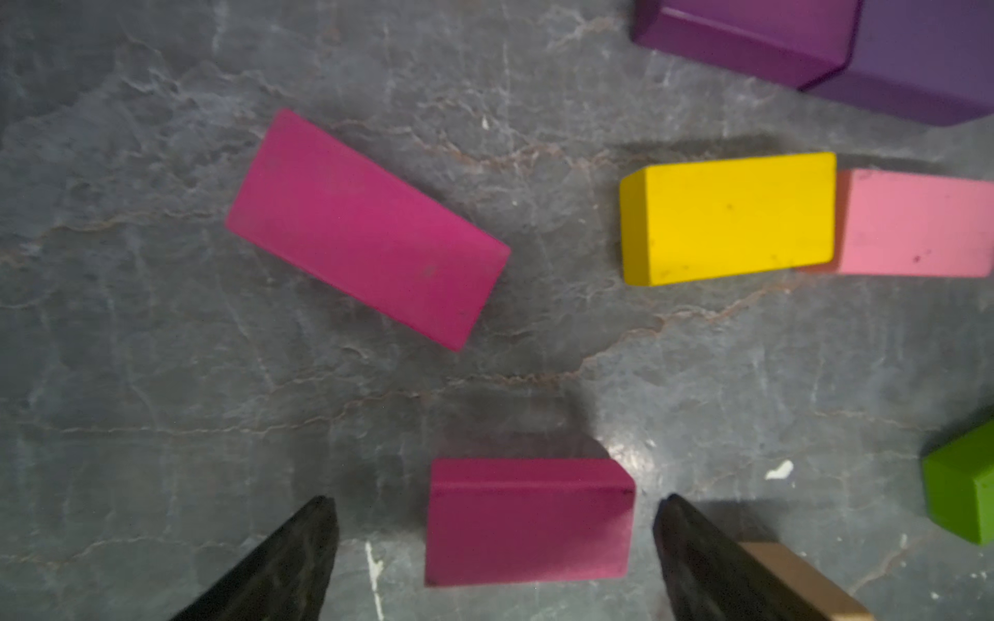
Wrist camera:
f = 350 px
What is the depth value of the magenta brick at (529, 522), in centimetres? It's roughly 9.7 cm from the lens.
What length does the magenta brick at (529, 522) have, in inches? About 2.3 in, I think.
